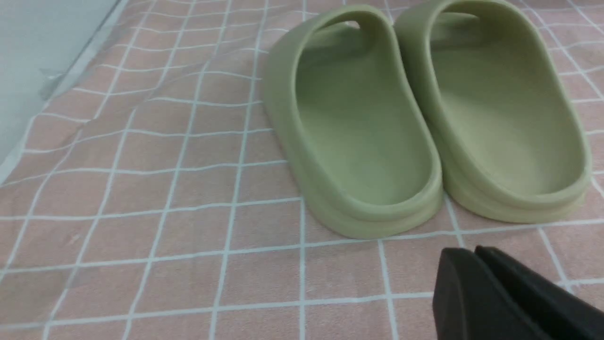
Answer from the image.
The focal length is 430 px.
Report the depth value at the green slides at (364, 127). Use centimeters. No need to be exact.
32 cm
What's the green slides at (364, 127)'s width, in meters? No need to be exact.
0.10 m
